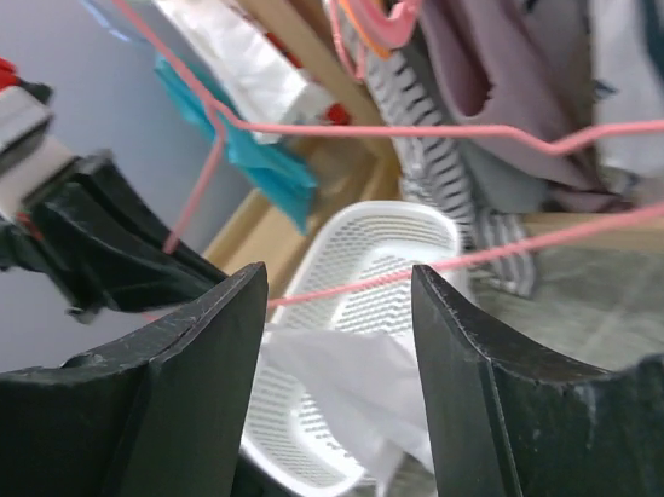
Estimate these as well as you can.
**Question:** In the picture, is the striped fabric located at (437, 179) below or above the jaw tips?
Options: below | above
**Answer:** above

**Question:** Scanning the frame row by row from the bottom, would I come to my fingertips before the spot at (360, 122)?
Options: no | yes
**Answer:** yes

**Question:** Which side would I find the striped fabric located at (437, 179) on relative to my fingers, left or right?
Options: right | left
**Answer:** right

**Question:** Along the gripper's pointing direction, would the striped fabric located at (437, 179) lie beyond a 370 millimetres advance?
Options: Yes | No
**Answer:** No

